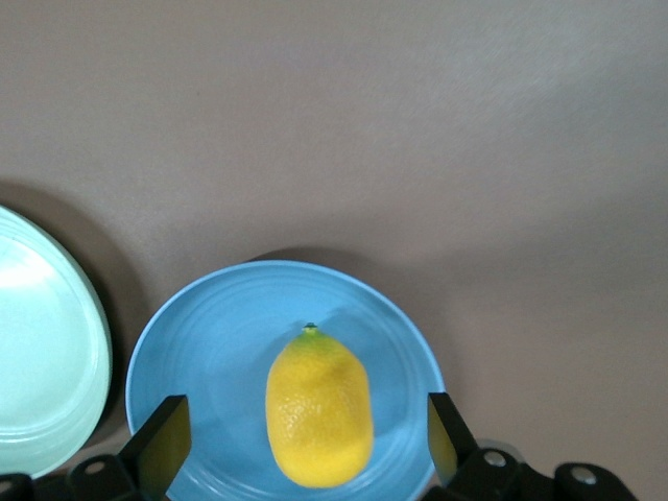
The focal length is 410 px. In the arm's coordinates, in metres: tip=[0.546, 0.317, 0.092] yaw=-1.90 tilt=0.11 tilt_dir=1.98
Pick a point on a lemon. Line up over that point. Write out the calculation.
Lemon: pixel (318, 418)
Where the gripper would land: (323, 342)
Offset right in the image ≈ -0.001 m
Offset up in the image ≈ -0.029 m
Image right, in the arm's axes = (cos(yaw), sin(yaw)) = (cos(-1.90), sin(-1.90)) = (-0.323, -0.946)
Image up, in the arm's axes = (-sin(yaw), cos(yaw)) = (0.946, -0.323)
Move = offset right × image right + offset up × image up = -0.001 × (-0.323, -0.946) + (-0.029) × (0.946, -0.323) = (-0.027, 0.010) m
Target = tip + move = (0.546, 0.317) + (-0.027, 0.010) = (0.519, 0.327) m
Distance to move = √((-0.027)² + 0.010²) = 0.029 m
Already lined up (within 0.02 m)? 0.029 ≥ 0.02, so no
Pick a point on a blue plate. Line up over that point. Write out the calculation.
Blue plate: pixel (209, 344)
Where the gripper would land: (323, 342)
Offset right in the image ≈ -0.074 m
Offset up in the image ≈ -0.013 m
Image right, in the arm's axes = (cos(yaw), sin(yaw)) = (cos(-1.90), sin(-1.90)) = (-0.323, -0.946)
Image up, in the arm's axes = (-sin(yaw), cos(yaw)) = (0.946, -0.323)
Move = offset right × image right + offset up × image up = -0.074 × (-0.323, -0.946) + (-0.013) × (0.946, -0.323) = (0.012, 0.074) m
Target = tip + move = (0.546, 0.317) + (0.012, 0.074) = (0.558, 0.391) m
Distance to move = √(0.012² + 0.074²) = 0.075 m
Already lined up (within 0.02 m)? 0.075 ≥ 0.02, so no
